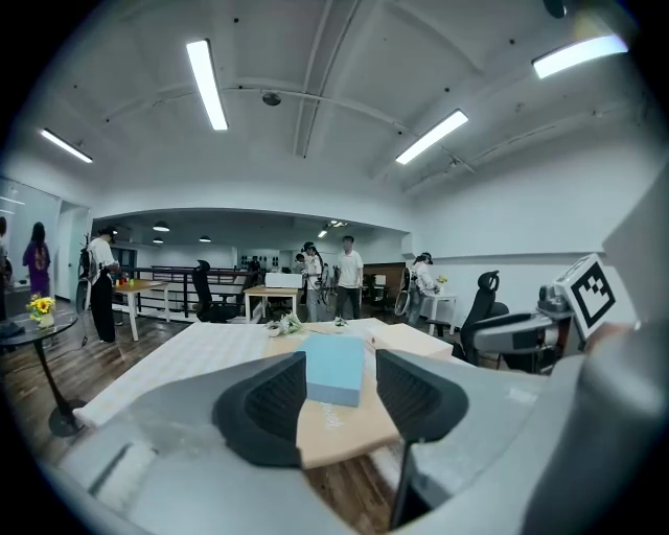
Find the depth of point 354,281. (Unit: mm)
approximately 2633 mm
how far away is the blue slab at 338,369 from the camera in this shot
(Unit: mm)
approximately 409 mm
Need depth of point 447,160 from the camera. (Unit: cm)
approximately 218.1 cm
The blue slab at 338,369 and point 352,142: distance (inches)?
approximately 129.4 in
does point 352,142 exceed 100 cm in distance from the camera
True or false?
true
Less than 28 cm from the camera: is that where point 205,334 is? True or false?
false
